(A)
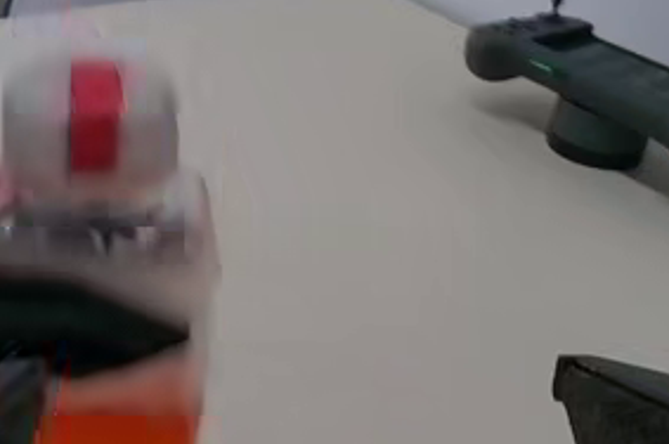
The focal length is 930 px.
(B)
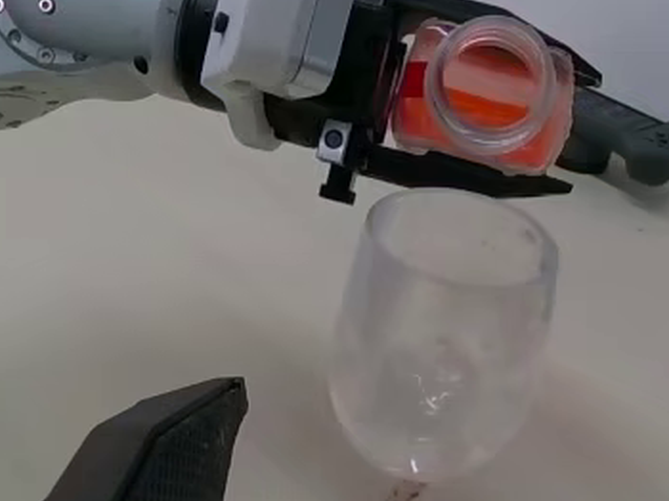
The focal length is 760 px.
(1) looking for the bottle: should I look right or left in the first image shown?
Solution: left
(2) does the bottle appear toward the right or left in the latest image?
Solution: right
